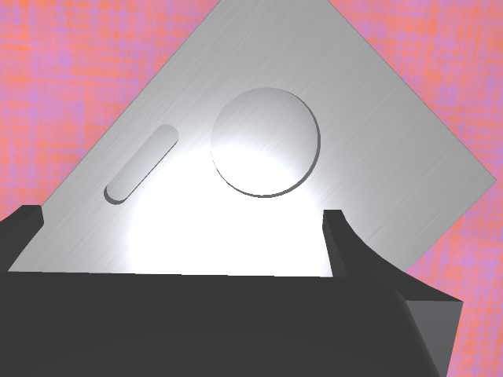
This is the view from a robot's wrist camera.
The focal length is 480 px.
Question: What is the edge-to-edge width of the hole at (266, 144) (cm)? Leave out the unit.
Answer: 5

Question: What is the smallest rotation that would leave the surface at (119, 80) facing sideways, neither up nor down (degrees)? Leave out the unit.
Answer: 90

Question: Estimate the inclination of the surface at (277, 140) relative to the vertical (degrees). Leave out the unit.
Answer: 90

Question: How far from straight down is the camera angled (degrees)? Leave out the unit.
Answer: 15

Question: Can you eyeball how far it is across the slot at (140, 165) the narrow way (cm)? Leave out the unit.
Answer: 1

